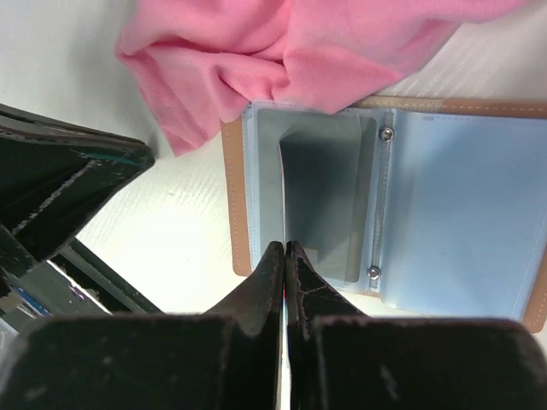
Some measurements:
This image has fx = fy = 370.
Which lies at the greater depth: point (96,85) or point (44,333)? point (96,85)
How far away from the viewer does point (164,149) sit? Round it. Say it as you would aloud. twenty-one centimetres
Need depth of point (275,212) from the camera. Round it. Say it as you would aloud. nineteen centimetres
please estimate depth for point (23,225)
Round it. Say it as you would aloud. sixteen centimetres
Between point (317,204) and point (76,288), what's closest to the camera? point (317,204)
